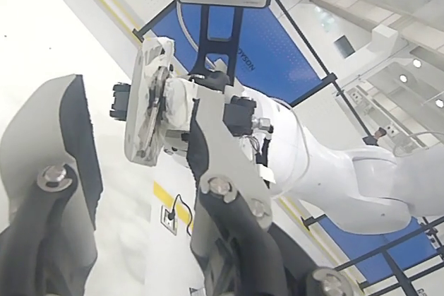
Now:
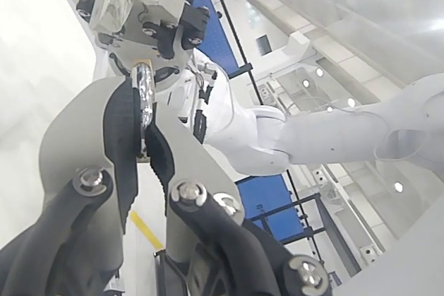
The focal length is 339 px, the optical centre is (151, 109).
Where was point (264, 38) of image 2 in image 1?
[343, 39]
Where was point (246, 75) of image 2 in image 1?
[330, 86]
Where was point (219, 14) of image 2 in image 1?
[285, 29]
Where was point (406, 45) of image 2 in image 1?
out of view
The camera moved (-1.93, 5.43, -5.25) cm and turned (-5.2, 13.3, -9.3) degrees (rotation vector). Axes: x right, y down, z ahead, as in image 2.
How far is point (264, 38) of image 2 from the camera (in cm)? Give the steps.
Same point in image 1: (343, 39)
Lens distortion: small
Corrected for the turn = (343, 39) rotated by (5.2, -13.3, 9.3) degrees = (262, 38)
Disparity in x = 262 - 264 = -2 px, too small to triangulate
Depth ≈ 748.5 cm
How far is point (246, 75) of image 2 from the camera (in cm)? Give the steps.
Same point in image 1: (330, 86)
Lens distortion: small
Corrected for the turn = (330, 86) rotated by (5.2, -13.3, 9.3) degrees = (244, 79)
Disparity in y = 79 - 75 = 4 px, too small to triangulate
Depth ≈ 375.2 cm
